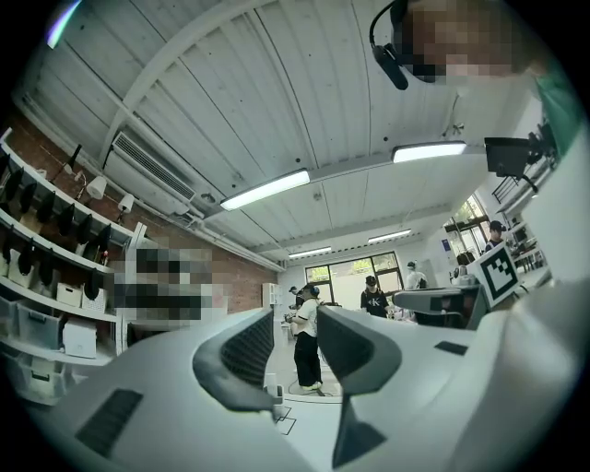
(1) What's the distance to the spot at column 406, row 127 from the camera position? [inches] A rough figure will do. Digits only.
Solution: 48
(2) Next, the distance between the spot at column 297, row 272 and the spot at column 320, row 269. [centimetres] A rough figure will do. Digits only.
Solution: 94
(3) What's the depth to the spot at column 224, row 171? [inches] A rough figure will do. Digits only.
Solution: 70
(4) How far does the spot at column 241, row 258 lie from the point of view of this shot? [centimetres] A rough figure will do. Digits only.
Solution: 379
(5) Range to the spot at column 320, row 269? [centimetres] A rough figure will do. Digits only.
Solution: 500
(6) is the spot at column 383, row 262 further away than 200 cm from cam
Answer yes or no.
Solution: Yes
